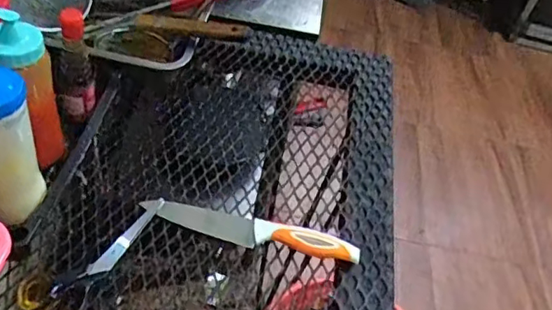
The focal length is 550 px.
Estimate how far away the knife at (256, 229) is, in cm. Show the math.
Opposite edges: (155, 213), (359, 254)
True span across the line of sight ≈ 23.5 cm
Span in the image = √((359 - 155)² + (254 - 213)²) = 208 px
Depth = focal length · true span / span in the image = 550 · 23.5 / 208 = 62.1 cm
